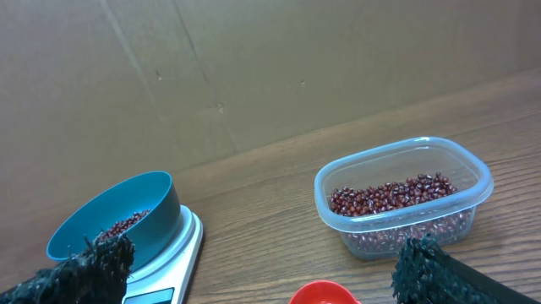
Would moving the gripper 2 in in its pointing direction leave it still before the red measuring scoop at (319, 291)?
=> yes
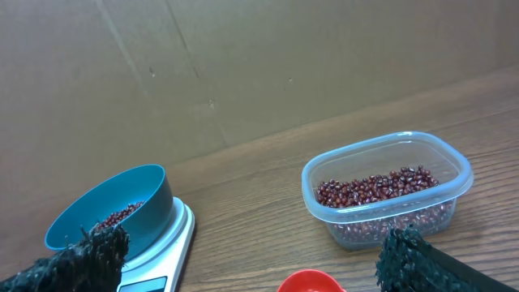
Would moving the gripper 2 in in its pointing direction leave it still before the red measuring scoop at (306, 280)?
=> yes
